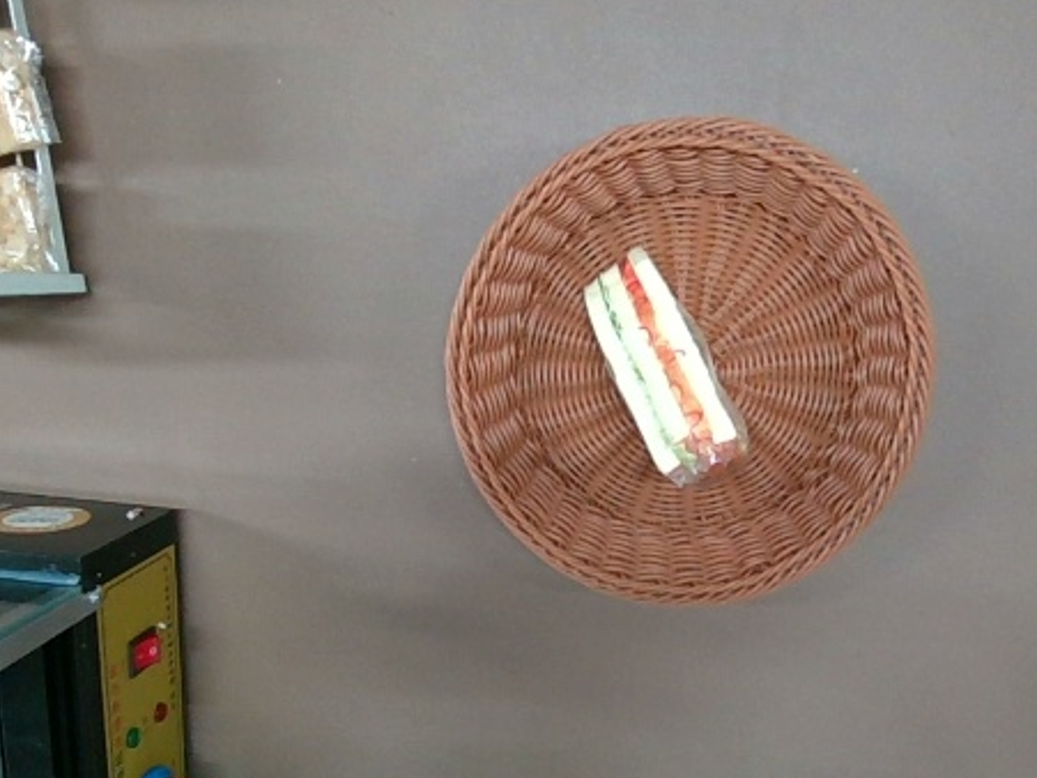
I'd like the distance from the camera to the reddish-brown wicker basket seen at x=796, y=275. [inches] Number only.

22.0

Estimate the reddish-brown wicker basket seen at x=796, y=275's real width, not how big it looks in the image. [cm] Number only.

29.0

